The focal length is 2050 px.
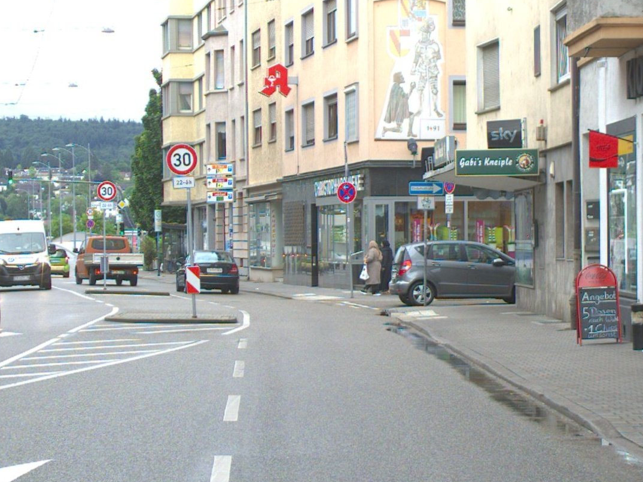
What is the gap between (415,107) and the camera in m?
60.2

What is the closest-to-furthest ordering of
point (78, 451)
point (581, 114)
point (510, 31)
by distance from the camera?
1. point (78, 451)
2. point (581, 114)
3. point (510, 31)

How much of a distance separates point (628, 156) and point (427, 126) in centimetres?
3164

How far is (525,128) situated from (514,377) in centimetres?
1560

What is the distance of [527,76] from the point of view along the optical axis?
137 ft

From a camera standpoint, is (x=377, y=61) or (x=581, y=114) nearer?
(x=581, y=114)

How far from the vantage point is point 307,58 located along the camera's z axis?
246 ft

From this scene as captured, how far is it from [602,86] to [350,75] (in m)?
32.1

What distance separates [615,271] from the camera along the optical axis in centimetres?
2886

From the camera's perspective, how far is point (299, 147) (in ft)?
249

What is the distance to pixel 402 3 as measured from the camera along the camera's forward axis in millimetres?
60164

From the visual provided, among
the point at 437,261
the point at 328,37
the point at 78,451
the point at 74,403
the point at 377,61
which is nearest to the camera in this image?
the point at 78,451

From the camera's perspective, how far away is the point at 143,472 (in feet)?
45.3

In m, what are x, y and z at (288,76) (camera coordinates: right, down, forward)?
(-1.18, -5.74, 71.88)

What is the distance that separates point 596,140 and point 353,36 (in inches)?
1297

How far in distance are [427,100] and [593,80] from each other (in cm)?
2595

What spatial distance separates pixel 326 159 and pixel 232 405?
50925mm

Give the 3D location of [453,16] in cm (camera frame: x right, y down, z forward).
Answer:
(385, -654, 6042)

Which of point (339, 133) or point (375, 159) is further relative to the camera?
point (339, 133)

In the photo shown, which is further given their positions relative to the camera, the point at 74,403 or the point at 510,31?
the point at 510,31

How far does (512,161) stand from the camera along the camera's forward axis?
38893 millimetres

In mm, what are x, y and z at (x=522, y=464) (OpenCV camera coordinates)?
(1422, 1571, 14565)

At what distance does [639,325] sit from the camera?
29303mm
